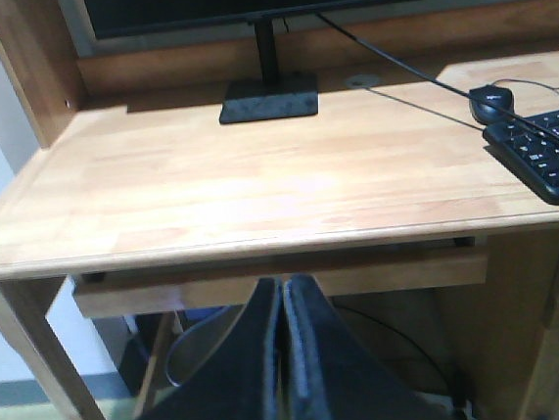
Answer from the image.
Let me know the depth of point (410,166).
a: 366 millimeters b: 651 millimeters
b
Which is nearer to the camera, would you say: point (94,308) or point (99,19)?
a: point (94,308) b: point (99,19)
a
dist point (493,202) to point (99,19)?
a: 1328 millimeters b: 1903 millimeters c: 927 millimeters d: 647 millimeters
d
